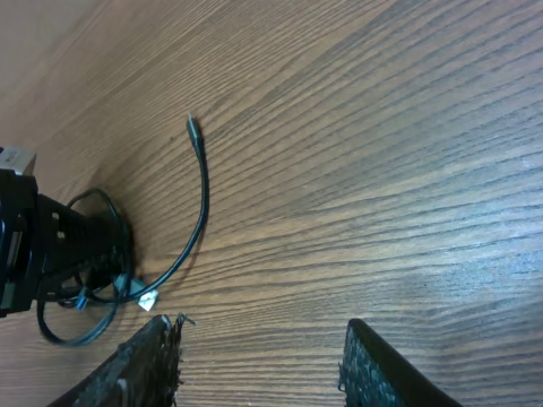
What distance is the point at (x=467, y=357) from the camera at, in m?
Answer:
Roughly 0.181m.
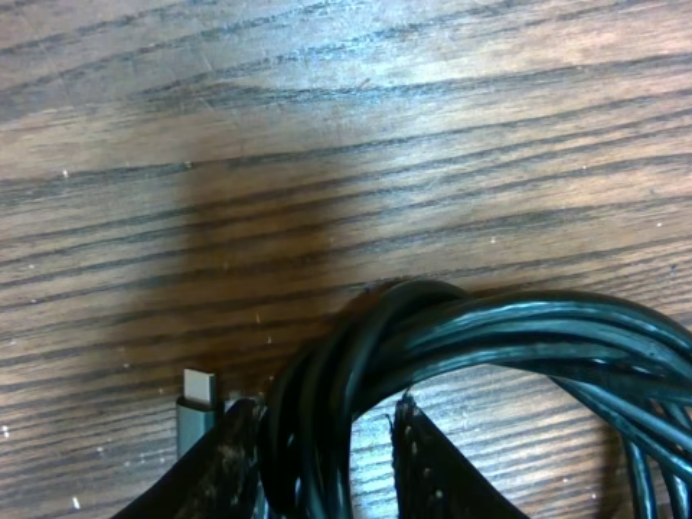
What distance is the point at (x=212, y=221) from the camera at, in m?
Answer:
Roughly 0.098m.
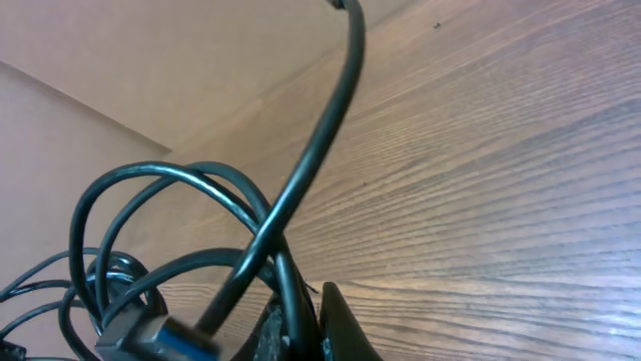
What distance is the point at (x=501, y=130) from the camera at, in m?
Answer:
Roughly 0.284m.
